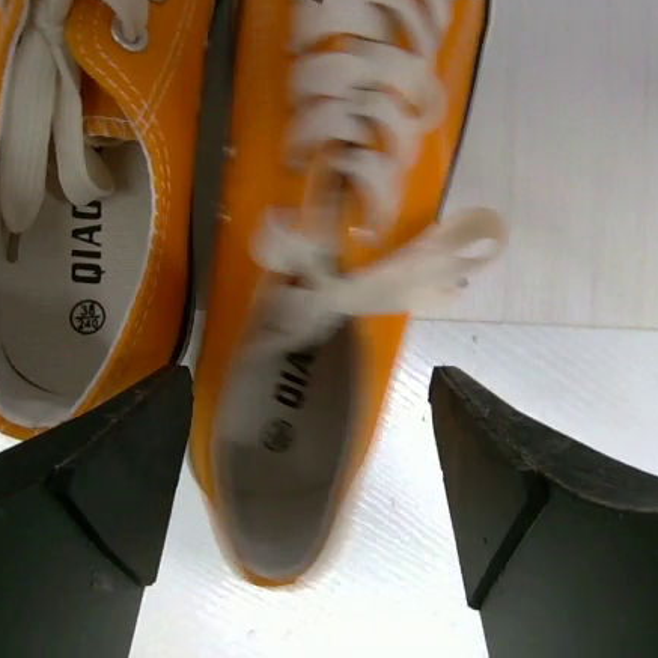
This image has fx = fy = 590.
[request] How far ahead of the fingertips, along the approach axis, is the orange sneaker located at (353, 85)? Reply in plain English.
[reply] Still 5.5cm.
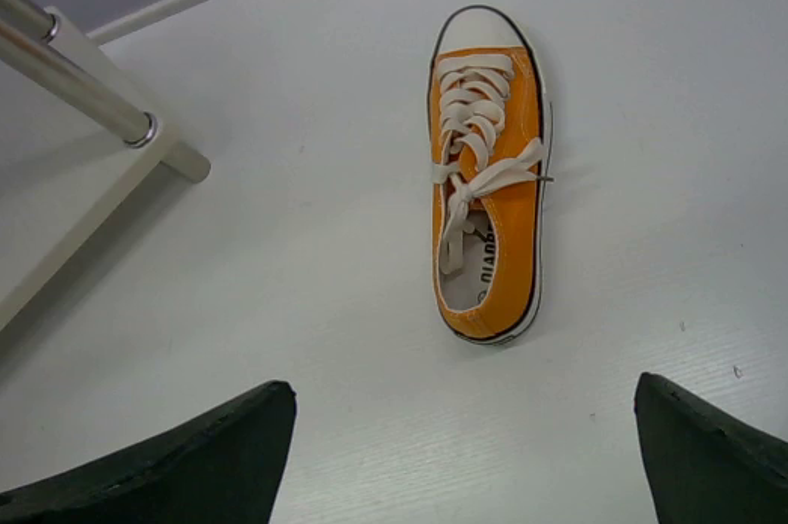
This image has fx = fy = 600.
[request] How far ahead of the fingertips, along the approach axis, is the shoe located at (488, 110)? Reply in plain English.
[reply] Still 26.2cm.
